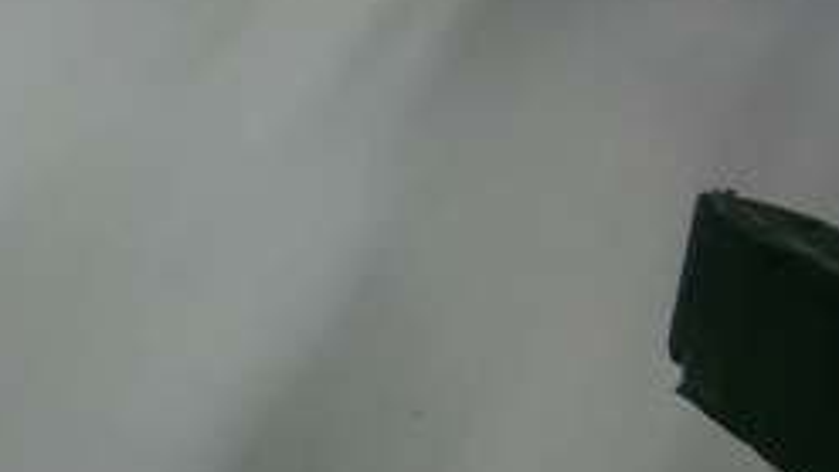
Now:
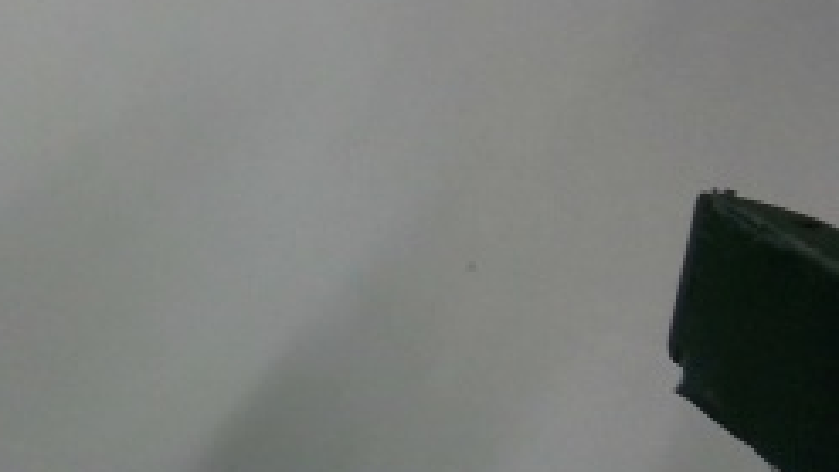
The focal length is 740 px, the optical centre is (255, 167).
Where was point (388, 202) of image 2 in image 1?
[329, 339]
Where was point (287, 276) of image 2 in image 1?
[222, 432]
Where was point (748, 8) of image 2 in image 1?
[699, 99]
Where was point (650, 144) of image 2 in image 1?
[601, 259]
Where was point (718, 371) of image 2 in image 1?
on the gripper
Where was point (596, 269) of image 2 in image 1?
[547, 408]
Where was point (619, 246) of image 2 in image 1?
[572, 379]
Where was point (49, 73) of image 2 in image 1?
out of view
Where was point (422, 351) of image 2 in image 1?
out of view
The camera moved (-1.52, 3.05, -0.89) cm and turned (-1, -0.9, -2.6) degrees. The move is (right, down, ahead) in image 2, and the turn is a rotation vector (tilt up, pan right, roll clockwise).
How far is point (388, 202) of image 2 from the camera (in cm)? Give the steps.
In image 1: (329, 339)
Lens distortion: small
Without the rotation = (329, 339) rotated by (1, 0.9, 2.6) degrees = (333, 329)
Shift in y = 329 − 202 = 127 px
Pixels from centre = 329 − 167 = 162 px
Depth = (focal length × move down − pixels from centre × move ahead) ÷ shift = (740 × 3.05 − 162 × (-0.89)) ÷ 127 = (2257 − (-144.18)) ÷ 127 = 2401.18 ÷ 127 = 18.9 cm
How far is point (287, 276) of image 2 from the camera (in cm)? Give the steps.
In image 1: (222, 432)
Lens distortion: small
Without the rotation = (222, 432) rotated by (1, 0.9, 2.6) degrees = (222, 416)
Shift in y = 416 − 276 = 140 px
Pixels from centre = 416 − 167 = 249 px
Depth = (focal length × move down − pixels from centre × move ahead) ÷ shift = (740 × 3.05 − 249 × (-0.89)) ÷ 140 = (2257 − (-221.61)) ÷ 140 = 2478.61 ÷ 140 = 17.7 cm
